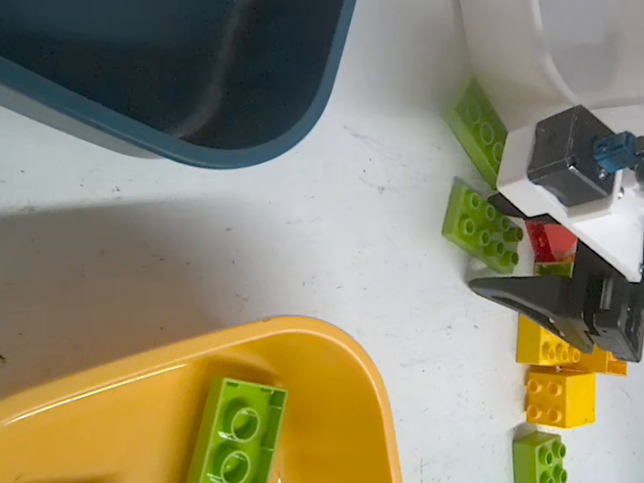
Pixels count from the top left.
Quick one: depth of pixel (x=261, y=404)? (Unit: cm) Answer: 27.5 cm
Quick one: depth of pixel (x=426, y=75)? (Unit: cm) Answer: 36.2 cm
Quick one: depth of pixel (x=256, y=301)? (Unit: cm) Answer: 29.1 cm
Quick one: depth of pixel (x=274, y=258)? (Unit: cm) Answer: 29.8 cm
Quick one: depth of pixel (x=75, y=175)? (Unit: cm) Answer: 25.1 cm
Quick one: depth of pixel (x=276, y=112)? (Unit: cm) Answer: 24.3 cm
